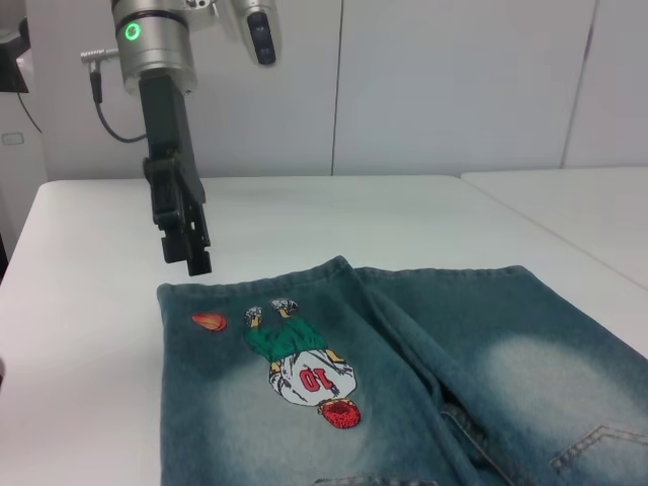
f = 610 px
Prompt: Report the depth value at point column 338, row 360. Report lengths in cm. Leave out the unit.
Response: 45.9

Prompt: Report the depth value at the pale wall at pixel column 447, row 80. Report lengths in cm. Leave out the unit.
Response: 90.1

Prompt: Report the depth value at point column 521, row 196. Report lengths in cm. Leave out the unit.
Response: 87.0

Prompt: Report the depth value at point column 70, row 276. Report lengths in cm. Leave out the unit.
Response: 56.0

Prompt: Report the depth value at point column 75, row 278. Report lengths in cm. Leave out the unit.
Response: 55.6

